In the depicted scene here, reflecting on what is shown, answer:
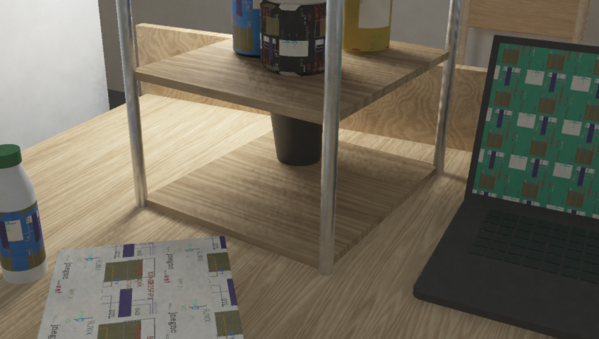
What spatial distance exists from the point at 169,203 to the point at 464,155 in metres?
0.45

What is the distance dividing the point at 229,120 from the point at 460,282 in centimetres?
55.9

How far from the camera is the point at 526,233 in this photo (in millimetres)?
770

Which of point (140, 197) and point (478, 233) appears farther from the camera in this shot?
point (140, 197)

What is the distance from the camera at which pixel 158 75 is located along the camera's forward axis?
2.478ft

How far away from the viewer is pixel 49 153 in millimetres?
989

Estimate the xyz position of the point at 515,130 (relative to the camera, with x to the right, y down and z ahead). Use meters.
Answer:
(0.261, -0.047, 0.816)

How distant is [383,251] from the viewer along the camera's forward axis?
2.478ft

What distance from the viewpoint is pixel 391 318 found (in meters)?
0.64

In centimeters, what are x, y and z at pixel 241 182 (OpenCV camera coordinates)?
(-7.6, 1.7, 88.7)

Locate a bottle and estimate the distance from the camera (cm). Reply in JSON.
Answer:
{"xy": [19, 222], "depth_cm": 66.1}

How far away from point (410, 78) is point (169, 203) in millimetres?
328

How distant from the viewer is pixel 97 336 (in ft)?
1.71

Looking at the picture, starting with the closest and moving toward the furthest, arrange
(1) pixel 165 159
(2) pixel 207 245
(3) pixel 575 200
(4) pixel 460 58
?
(2) pixel 207 245 → (3) pixel 575 200 → (1) pixel 165 159 → (4) pixel 460 58

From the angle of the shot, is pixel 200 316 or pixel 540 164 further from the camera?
pixel 540 164

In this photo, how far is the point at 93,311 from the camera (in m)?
0.55

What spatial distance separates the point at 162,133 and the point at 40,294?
0.44 meters

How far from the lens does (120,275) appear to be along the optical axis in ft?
1.96
